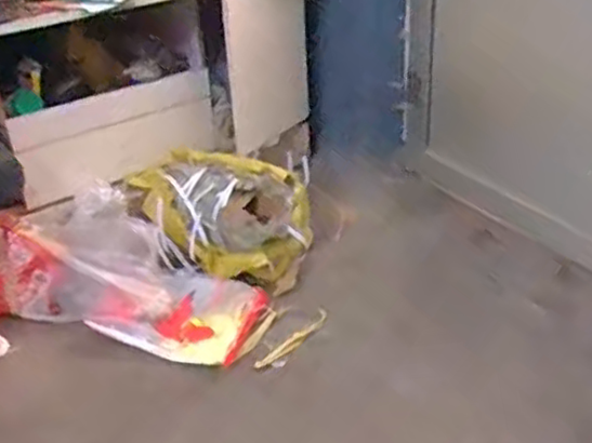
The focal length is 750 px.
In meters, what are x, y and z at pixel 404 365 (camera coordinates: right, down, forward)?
(0.182, 0.244, 1.263)

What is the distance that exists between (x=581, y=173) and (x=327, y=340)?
0.561 metres

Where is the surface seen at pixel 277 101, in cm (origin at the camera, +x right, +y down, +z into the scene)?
(-4.6, -29.9, 184.5)

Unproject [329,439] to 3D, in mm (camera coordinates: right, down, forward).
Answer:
(53, 346, 1184)

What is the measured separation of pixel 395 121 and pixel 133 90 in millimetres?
701

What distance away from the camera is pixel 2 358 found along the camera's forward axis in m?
1.343

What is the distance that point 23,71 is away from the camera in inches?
57.77

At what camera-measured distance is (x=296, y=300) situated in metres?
1.486

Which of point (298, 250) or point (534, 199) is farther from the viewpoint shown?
point (298, 250)

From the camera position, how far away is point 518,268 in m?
1.415

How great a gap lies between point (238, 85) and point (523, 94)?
619 mm

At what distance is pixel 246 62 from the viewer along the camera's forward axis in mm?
1676

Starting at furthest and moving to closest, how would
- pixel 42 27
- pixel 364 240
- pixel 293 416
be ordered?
pixel 364 240 → pixel 42 27 → pixel 293 416

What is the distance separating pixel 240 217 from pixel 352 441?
0.521 m

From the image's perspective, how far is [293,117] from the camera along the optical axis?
1.946 meters

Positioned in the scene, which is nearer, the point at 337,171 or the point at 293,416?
the point at 293,416

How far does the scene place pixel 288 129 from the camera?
1953 mm

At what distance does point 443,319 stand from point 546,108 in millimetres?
459

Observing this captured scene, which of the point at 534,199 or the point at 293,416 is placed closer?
the point at 293,416

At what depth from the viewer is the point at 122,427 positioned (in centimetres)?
113.7

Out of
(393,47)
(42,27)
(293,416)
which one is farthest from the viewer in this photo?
(393,47)

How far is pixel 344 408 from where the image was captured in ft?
4.004

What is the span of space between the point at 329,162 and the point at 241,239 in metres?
0.631
